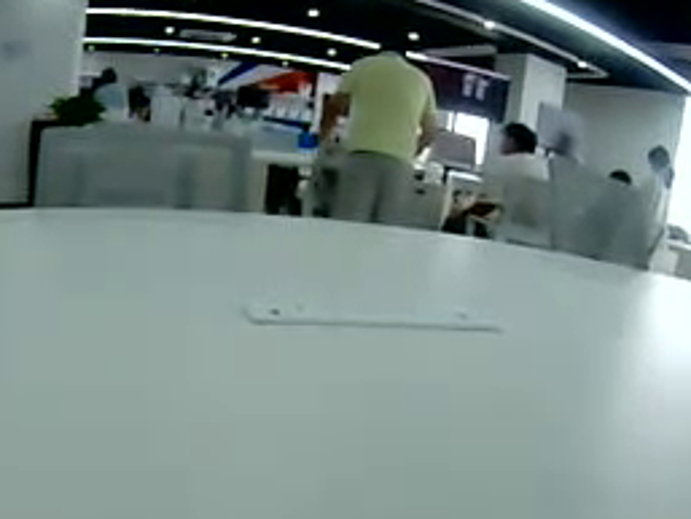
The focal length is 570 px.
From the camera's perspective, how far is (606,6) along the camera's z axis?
4369 mm

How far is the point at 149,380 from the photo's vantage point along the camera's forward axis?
379mm

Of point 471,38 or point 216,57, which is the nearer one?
point 216,57

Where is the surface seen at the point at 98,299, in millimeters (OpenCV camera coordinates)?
(-243, 34, 525)

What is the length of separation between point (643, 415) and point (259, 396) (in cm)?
36.2

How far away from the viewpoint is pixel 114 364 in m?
0.39

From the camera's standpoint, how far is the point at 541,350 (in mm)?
602

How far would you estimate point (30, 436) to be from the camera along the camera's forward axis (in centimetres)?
28.1

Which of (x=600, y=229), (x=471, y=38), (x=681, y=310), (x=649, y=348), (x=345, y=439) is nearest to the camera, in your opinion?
(x=345, y=439)

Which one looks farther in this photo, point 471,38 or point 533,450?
point 471,38

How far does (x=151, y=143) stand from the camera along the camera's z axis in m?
1.13

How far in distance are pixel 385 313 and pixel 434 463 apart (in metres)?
0.30

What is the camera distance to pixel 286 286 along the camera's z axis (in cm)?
66.3

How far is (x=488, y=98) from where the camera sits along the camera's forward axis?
4.57m

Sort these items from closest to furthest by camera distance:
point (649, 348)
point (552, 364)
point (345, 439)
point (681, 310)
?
point (345, 439), point (552, 364), point (649, 348), point (681, 310)

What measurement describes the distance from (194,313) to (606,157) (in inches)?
264.19

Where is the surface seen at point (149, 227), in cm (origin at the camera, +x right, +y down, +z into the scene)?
(-31.5, -5.9, 88.6)

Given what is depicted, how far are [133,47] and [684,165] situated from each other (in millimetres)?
5847

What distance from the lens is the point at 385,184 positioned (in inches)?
120.94

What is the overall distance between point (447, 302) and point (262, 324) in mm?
282

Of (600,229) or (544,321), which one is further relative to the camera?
(600,229)

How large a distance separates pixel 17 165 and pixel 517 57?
5396 mm

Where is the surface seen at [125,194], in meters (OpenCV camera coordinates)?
(-0.443, -0.144, 1.100)
